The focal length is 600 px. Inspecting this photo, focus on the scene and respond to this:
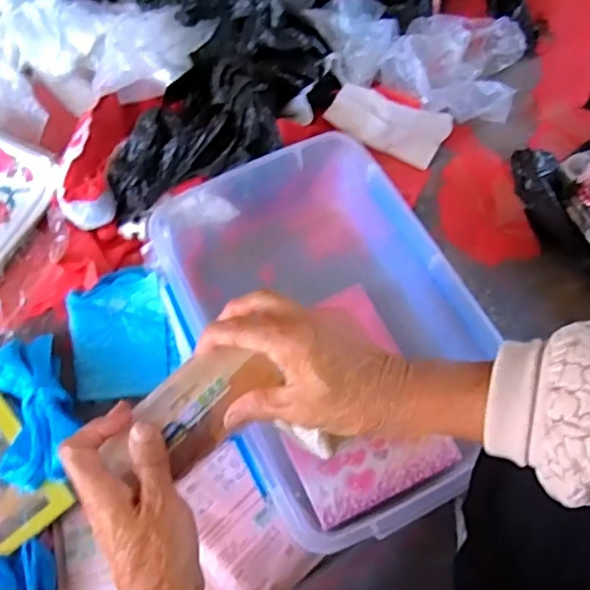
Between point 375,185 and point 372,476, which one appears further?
point 375,185

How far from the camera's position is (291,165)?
64.8 centimetres

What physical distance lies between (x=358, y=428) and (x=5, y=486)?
39.5 cm

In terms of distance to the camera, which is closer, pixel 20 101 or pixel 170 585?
pixel 170 585

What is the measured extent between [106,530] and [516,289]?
510 millimetres

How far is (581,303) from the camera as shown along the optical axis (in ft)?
2.151

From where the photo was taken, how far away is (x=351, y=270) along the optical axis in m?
0.670

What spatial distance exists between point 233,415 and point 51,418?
286mm

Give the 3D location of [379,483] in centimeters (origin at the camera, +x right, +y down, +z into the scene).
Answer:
(7.8, 17.4, 55.3)

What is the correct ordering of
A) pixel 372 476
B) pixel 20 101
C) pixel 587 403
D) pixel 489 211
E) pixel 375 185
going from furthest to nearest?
pixel 20 101, pixel 489 211, pixel 375 185, pixel 372 476, pixel 587 403

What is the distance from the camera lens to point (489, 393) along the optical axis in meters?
0.324

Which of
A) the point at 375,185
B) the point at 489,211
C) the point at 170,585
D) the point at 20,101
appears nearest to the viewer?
the point at 170,585

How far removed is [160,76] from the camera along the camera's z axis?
2.328 feet

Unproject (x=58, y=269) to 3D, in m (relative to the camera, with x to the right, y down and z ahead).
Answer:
(-0.258, -0.028, 0.654)

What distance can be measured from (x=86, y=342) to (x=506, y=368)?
47.4 cm

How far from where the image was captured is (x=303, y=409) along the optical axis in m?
0.350

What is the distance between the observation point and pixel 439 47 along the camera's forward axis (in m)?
0.739

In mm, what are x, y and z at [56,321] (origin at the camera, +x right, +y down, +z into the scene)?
(-265, 29, 667)

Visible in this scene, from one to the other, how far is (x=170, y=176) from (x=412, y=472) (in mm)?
385

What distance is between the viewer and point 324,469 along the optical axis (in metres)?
0.561

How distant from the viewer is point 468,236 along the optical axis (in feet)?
2.317

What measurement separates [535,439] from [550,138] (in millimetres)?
557

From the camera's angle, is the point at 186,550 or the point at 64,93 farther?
the point at 64,93
